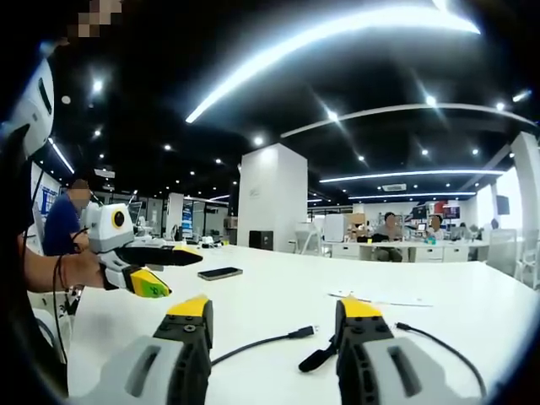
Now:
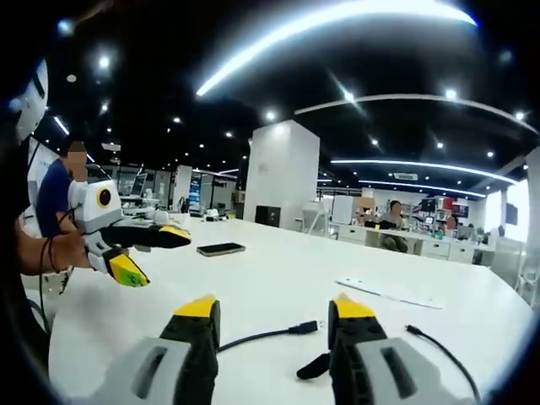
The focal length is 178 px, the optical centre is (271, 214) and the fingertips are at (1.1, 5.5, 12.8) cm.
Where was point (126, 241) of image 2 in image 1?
[139, 261]
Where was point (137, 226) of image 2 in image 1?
[148, 246]
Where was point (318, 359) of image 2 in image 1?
[315, 354]
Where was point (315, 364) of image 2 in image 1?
[314, 357]
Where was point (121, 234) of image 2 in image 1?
[134, 254]
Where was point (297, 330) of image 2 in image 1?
[295, 335]
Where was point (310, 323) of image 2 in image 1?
[306, 328]
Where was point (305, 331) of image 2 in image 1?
[302, 335]
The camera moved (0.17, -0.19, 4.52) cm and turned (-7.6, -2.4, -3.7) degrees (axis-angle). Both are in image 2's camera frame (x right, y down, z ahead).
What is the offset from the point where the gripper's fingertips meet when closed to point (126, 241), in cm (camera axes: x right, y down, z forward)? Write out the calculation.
In image 1: (139, 261)
Lens distortion: too large to triangulate
Estimated depth ≈ 19.5 cm
Right of the camera ≈ -21.5 cm
Down from the camera ≈ 4.0 cm
From the fingertips = (right, down, depth) - fingertips = (-21.5, 4.0, 19.5) - (1.1, 5.5, 12.8) = (-22.6, -1.5, 6.7) cm
Between the fingers? no
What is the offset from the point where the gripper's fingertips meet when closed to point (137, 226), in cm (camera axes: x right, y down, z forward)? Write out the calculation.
In image 1: (148, 246)
Lens distortion: too large to triangulate
Estimated depth ≈ 20.5 cm
Right of the camera ≈ -19.7 cm
Down from the camera ≈ 1.7 cm
From the fingertips = (right, down, depth) - fingertips = (-19.7, 1.7, 20.5) - (1.1, 5.5, 12.8) = (-20.8, -3.8, 7.7) cm
Between the fingers? no
